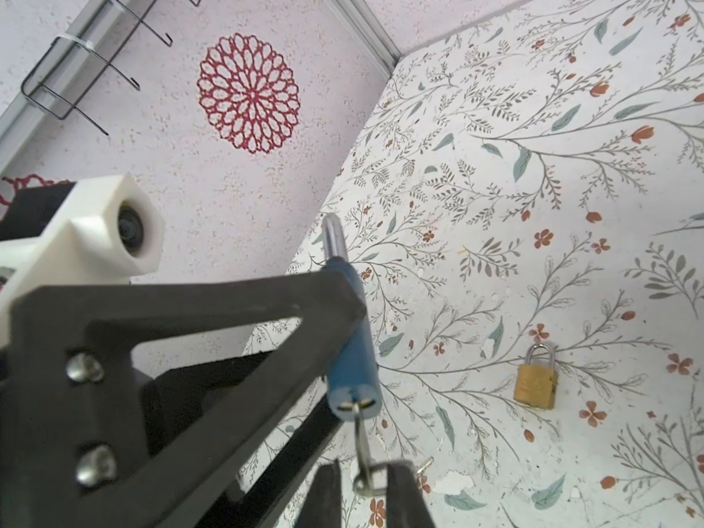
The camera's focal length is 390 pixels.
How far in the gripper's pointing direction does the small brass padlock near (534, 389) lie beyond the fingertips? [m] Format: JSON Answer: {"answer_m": 0.136}
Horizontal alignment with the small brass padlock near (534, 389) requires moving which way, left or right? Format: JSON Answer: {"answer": "right"}
